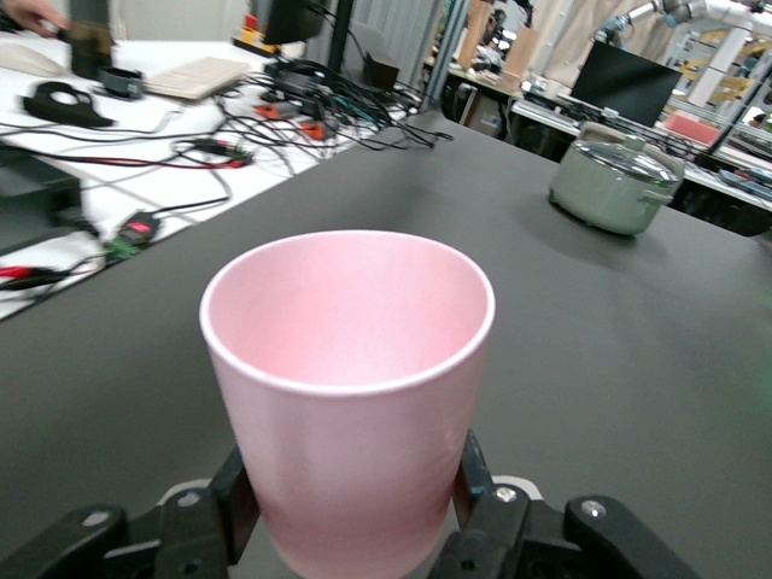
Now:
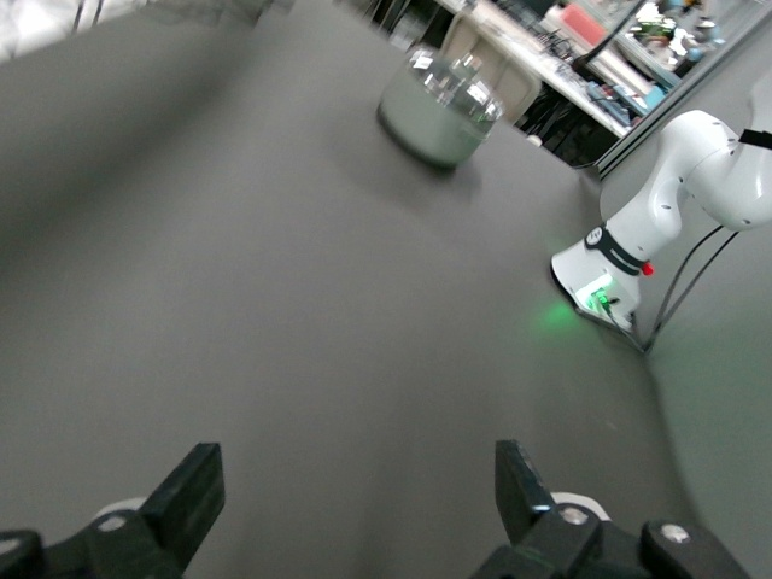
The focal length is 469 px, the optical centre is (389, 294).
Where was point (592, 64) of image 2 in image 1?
[717, 155]
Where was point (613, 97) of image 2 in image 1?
[751, 179]
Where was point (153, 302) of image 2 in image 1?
hidden
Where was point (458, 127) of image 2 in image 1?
[639, 192]
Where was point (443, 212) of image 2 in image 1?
[644, 272]
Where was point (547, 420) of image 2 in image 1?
out of view
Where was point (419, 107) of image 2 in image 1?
[596, 183]
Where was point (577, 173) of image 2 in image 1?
[753, 239]
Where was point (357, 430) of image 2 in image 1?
[664, 451]
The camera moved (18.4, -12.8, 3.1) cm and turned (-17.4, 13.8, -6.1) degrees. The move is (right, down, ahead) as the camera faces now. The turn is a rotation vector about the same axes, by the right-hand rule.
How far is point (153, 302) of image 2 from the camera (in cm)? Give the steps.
Same point in image 1: hidden, so can't triangulate
Depth ≈ 49.2 cm
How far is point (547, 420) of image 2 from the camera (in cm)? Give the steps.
Same point in image 1: out of view, so can't triangulate
Depth ≈ 71.3 cm
